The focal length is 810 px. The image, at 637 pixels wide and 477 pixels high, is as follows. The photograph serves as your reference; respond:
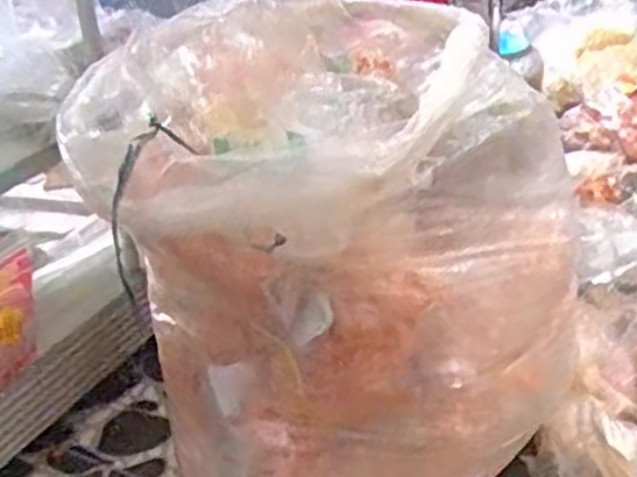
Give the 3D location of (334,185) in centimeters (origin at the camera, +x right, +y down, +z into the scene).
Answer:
(1.3, -4.1, 63.2)

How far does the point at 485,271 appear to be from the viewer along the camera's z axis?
70.8 cm

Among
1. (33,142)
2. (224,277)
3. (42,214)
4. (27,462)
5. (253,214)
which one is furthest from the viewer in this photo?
(42,214)

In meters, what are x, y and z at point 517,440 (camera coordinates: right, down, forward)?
(0.201, 0.204, 0.812)

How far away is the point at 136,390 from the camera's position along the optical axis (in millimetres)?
1104

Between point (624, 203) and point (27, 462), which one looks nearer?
point (27, 462)

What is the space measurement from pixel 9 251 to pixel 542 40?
1284mm

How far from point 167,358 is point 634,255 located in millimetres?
567

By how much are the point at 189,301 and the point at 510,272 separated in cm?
30.7

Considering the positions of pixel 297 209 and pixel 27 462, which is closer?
pixel 297 209

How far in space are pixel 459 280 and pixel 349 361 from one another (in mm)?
122

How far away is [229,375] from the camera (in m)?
0.801

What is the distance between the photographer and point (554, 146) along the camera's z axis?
740 mm

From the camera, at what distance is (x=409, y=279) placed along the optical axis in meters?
0.686

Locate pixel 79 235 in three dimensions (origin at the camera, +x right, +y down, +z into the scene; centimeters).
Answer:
(-33.9, -0.4, 116.2)

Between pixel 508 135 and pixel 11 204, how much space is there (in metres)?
0.790

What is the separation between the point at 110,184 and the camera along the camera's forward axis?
0.670 metres

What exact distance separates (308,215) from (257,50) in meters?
0.185

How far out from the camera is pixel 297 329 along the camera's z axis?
72.3cm

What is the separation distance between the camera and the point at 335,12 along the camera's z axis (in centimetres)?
93.3

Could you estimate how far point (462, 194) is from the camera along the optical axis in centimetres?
68.8

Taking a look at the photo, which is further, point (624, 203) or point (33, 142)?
point (624, 203)

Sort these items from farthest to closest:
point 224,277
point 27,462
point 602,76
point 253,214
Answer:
1. point 602,76
2. point 27,462
3. point 224,277
4. point 253,214
